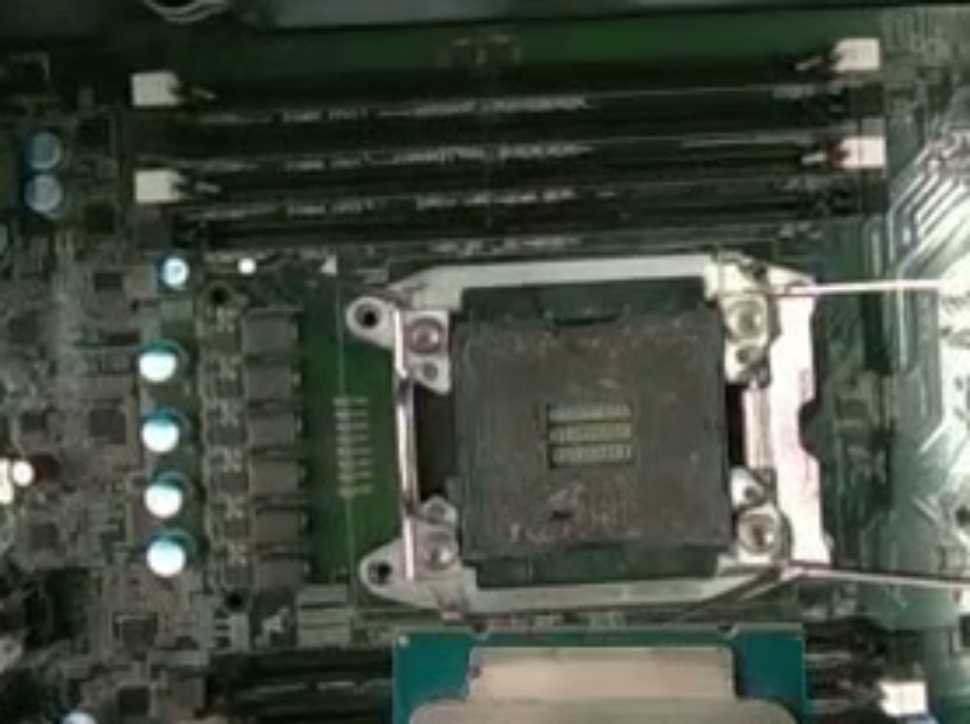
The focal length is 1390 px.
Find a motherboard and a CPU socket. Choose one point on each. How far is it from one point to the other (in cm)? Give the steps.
Motherboard: at (323, 344), depth ≈ 30.5 cm
CPU socket: at (604, 449), depth ≈ 30.4 cm
Difference across the image ≈ 6.5 cm
Depth difference = 30.5 - 30.4 = 0.1 cm
Straight-line distance = √(difference across the image² + depth difference²) = √(6.5² + 0.1²) = 6.5 cm
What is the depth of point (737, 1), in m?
0.301
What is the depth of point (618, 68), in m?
0.306
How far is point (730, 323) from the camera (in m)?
0.301
